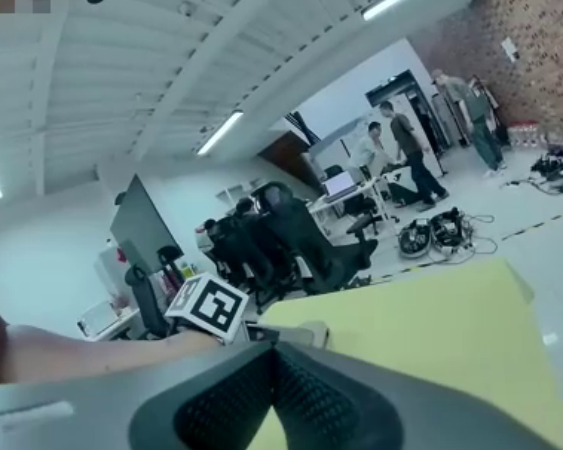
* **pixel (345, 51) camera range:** 2.95 metres.
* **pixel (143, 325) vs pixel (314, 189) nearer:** Pixel (143, 325).
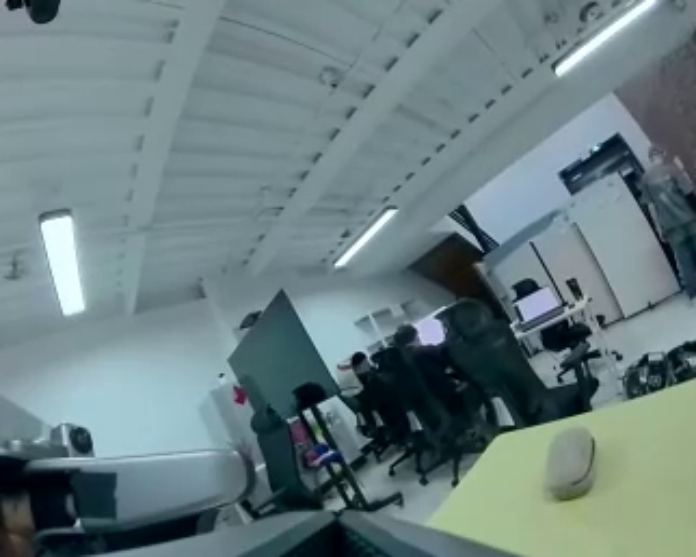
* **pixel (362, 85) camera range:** 2.42 metres.
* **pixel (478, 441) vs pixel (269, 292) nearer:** Pixel (478, 441).
